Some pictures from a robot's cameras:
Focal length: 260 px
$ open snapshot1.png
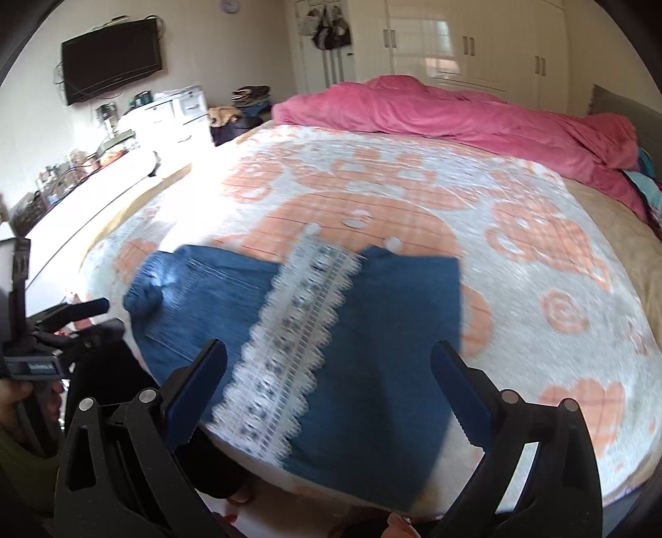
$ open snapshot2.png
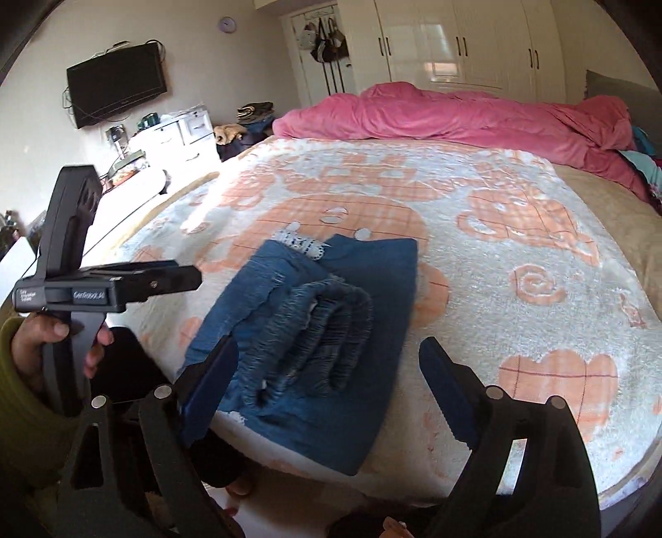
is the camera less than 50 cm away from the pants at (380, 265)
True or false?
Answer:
True
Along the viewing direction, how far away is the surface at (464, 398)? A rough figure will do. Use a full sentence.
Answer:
In this image, the depth of the surface at (464, 398) is roughly 7 cm.
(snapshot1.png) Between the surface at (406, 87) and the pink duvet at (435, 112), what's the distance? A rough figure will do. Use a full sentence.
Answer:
The 3D distance between the surface at (406, 87) and the pink duvet at (435, 112) comes to 82 cm.
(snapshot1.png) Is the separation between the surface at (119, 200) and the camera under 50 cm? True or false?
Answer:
False
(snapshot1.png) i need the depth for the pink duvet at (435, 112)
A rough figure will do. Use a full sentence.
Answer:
From where the picture was taken, the pink duvet at (435, 112) is about 67 cm away.
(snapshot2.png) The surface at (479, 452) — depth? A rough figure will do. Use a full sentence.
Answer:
The surface at (479, 452) appears at a camera distance of 4 cm.
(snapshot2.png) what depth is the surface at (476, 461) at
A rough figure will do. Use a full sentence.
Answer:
The z-distance from the camera to the surface at (476, 461) is 4 cm.
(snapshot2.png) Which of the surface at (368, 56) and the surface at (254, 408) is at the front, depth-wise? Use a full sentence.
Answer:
Out of the surface at (368, 56) and the surface at (254, 408), closest to the camera is the surface at (254, 408).
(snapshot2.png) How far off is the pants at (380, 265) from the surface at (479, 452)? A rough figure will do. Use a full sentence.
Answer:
The distance from the surface at (479, 452) to the pants at (380, 265) is 21 cm.
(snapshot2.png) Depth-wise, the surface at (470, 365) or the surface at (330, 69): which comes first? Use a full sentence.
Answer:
Comparing how far the surface at (470, 365) and the surface at (330, 69) are from the camera, the nearer is the surface at (470, 365).
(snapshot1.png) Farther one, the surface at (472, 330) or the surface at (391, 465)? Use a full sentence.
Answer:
As for the surface at (472, 330) and the surface at (391, 465), the farther away is the surface at (472, 330).
